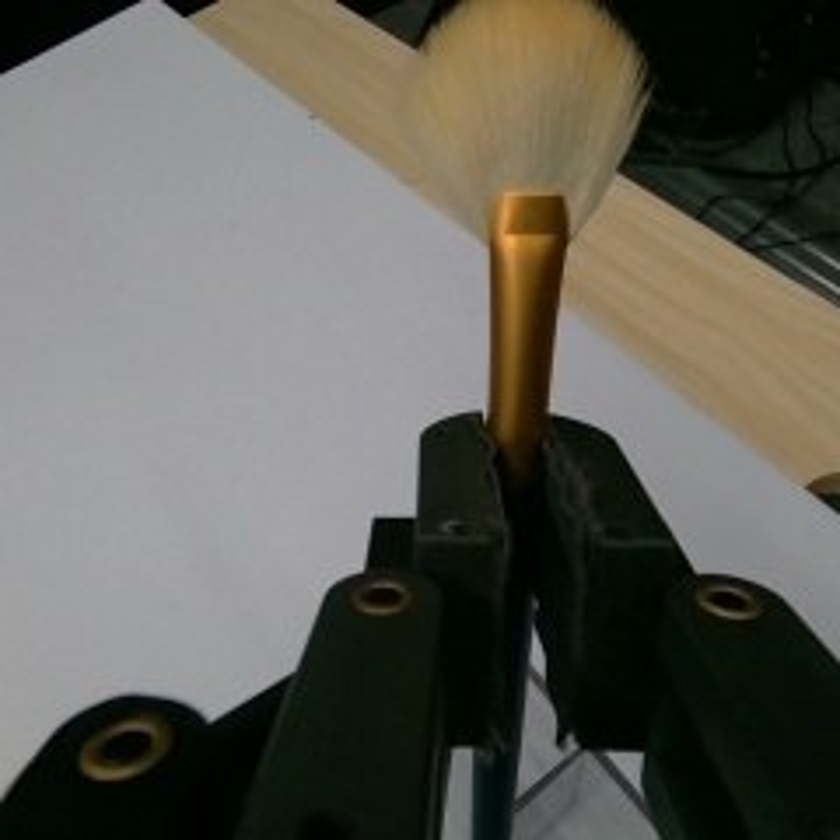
<question>How long do you think the gold ferrule is, in centimeters? Number only.</question>
<answer>3.5</answer>
<question>please estimate depth for the makeup brush
(Unit: centimeters) Number only.</question>
<answer>8.7</answer>
<question>What's the range from the camera to the gold ferrule, in centimeters? Number only.</question>
<answer>8.6</answer>
